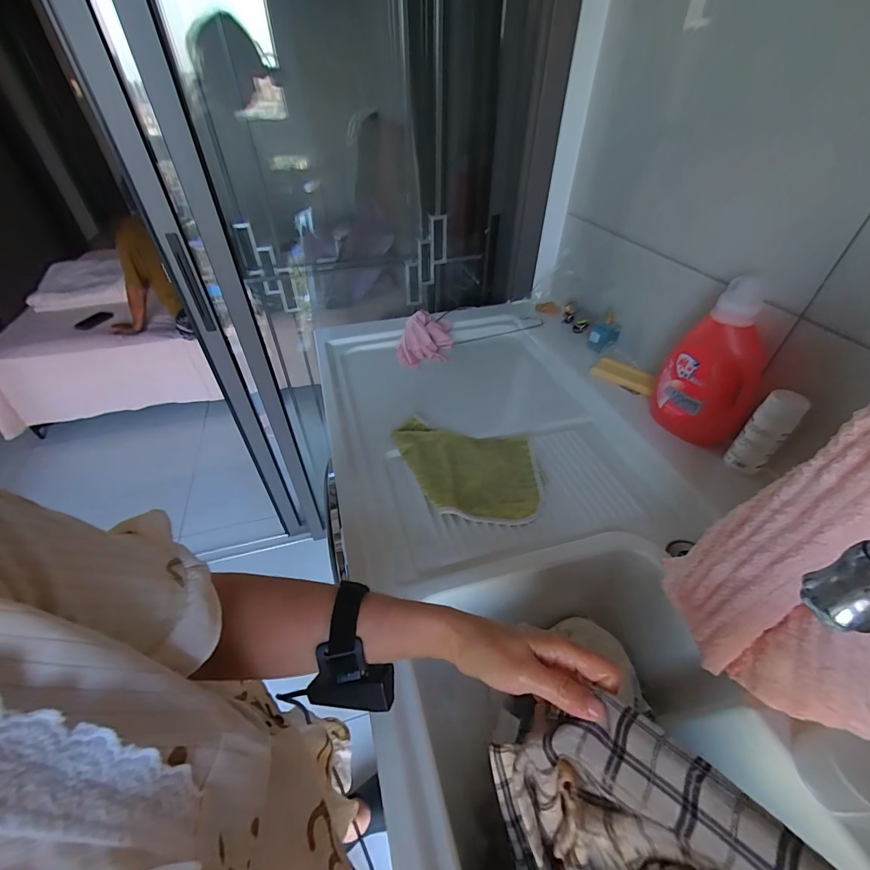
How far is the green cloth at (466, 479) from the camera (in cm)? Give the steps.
Opposite edges: (400, 455), (539, 478)
True span ≈ 22.6 cm
Span in pixels = sqrt((539 - 400)^2 + (478 - 455)^2) = 141 px
Focal length ≈ 390 px
Distance = focal length * true span / span in pixels = 390 * 22.6 / 141 = 62.5 cm
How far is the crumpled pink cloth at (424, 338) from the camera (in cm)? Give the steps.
Opposite edges: (416, 311), (416, 366)
True span ≈ 13.1 cm
Span in pixels = 366 - 311 = 55 px
Distance = focal length * true span / span in pixels = 390 * 13.1 / 55 = 92.9 cm
